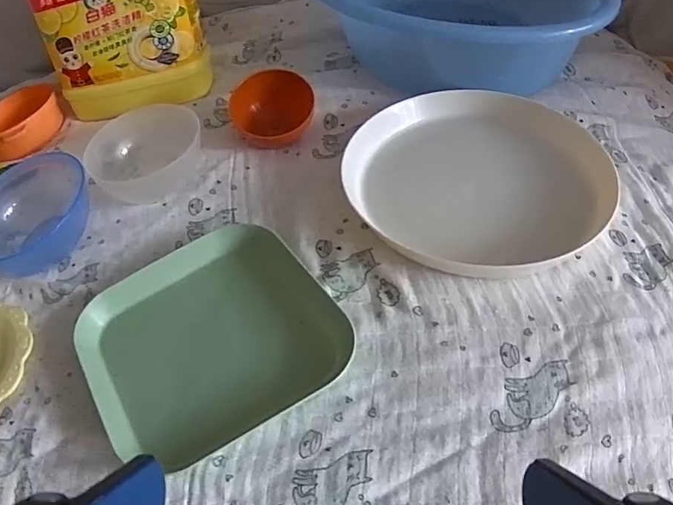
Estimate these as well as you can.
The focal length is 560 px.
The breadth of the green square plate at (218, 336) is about 14.5 centimeters.
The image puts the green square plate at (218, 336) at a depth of 31.4 centimeters.
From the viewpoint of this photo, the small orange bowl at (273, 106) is 41.4 centimeters away.
